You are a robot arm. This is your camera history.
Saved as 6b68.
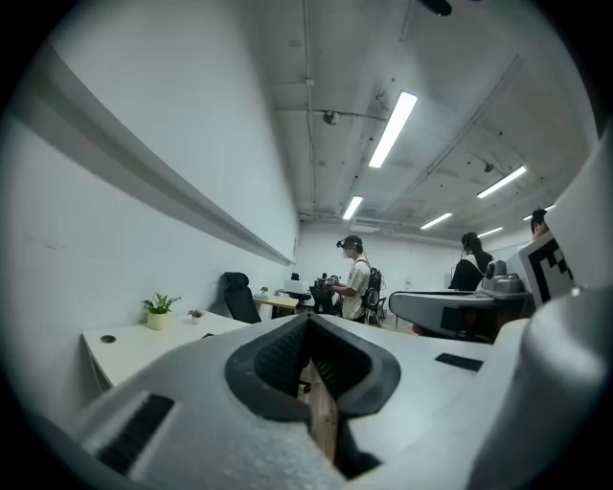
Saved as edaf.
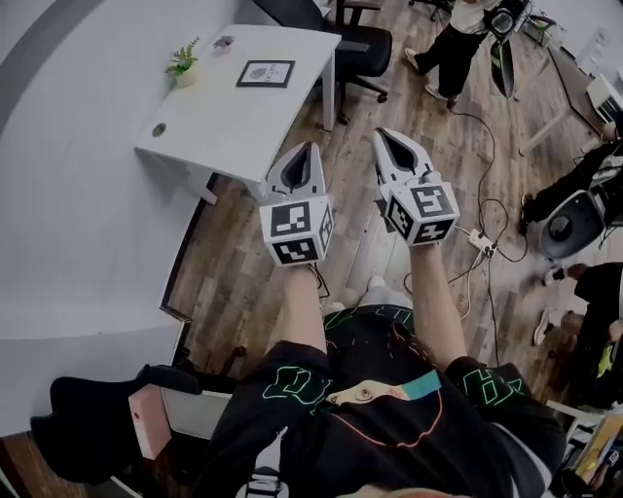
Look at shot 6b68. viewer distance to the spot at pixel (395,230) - 459 cm.
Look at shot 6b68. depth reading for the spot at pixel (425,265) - 454 cm.
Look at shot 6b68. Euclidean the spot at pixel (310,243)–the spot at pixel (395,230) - 306 cm.
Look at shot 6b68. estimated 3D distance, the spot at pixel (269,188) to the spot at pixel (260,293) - 152 cm.
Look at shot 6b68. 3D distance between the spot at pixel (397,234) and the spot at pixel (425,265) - 173 cm.
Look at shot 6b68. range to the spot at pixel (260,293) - 203 cm.
